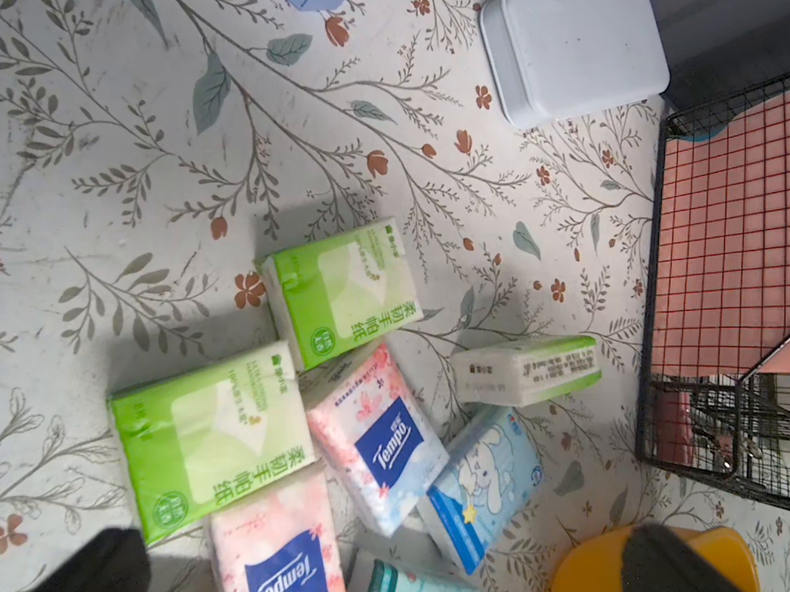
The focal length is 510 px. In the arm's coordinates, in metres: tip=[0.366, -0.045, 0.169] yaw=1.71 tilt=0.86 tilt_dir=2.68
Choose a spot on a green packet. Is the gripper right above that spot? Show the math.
Green packet: pixel (212, 429)
Spot straight below the gripper: (197, 464)
Error right in the image ≈ 0.005 m
Error up in the image ≈ 0.011 m
Image right, in the arm's axes = (cos(yaw), sin(yaw)) = (cos(1.71), sin(1.71)) = (-0.139, 0.990)
Image up, in the arm's axes = (-sin(yaw), cos(yaw)) = (-0.990, -0.139)
Move = error right * image right + error up * image up = 0.005 * (-0.139, 0.990) + 0.011 * (-0.990, -0.139) = (-0.012, 0.003) m
New position = tip + move = (0.366, -0.045) + (-0.012, 0.003) = (0.354, -0.042) m
Length of the move = sqrt((-0.012)^2 + 0.003^2) = 0.012 m
Lined up (within 0.02 m)? 0.012 < 0.02, so yes
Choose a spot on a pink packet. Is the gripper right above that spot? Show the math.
Pink packet: pixel (273, 537)
Spot straight below the gripper: (197, 464)
Error right in the image ≈ 0.032 m
Error up in the image ≈ -0.030 m
Image right, in the arm's axes = (cos(yaw), sin(yaw)) = (cos(1.71), sin(1.71)) = (-0.139, 0.990)
Image up, in the arm's axes = (-sin(yaw), cos(yaw)) = (-0.990, -0.139)
Move = error right * image right + error up * image up = 0.032 * (-0.139, 0.990) + (-0.030) * (-0.990, -0.139) = (0.025, 0.036) m
New position = tip + move = (0.366, -0.045) + (0.025, 0.036) = (0.391, -0.009) m
Length of the move = sqrt(0.025^2 + 0.036^2) = 0.044 m
Lined up (within 0.02 m)? 0.044 >= 0.02, so no
